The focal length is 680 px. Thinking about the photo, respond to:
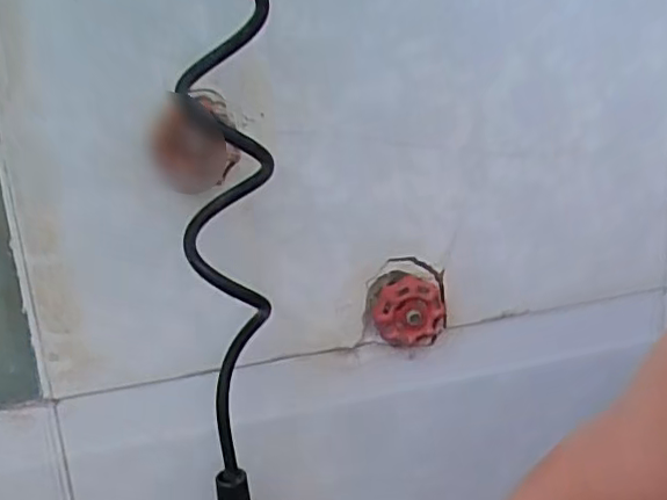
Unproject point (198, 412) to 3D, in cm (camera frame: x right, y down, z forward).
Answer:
(-8.7, 10.6, 44.5)

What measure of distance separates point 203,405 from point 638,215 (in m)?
0.345

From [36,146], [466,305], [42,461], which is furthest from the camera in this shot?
[466,305]

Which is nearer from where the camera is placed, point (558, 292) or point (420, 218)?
point (420, 218)

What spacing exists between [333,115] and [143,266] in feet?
0.474

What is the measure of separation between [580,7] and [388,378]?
0.278 m

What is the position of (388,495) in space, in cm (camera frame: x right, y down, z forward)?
(4.0, 18.2, 50.5)

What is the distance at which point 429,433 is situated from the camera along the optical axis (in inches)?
19.85

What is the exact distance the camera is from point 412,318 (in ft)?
1.519

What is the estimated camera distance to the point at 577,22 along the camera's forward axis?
1.461 feet

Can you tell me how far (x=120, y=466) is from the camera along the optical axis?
44.2cm

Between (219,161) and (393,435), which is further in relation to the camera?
(393,435)

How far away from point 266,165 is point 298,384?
6.64 inches

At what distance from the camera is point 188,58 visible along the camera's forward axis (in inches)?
15.27

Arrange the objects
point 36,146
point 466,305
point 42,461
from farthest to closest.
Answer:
point 466,305 → point 42,461 → point 36,146

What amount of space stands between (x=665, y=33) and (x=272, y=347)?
1.139 feet

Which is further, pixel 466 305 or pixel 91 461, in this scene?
pixel 466 305

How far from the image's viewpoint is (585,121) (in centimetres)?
47.2

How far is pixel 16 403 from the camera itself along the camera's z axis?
41.3 centimetres

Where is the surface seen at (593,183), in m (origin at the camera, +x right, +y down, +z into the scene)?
(0.186, -0.047, 0.488)

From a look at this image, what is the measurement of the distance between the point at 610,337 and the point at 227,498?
0.317 m

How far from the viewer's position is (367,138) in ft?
1.406

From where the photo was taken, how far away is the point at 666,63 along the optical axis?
48.4cm
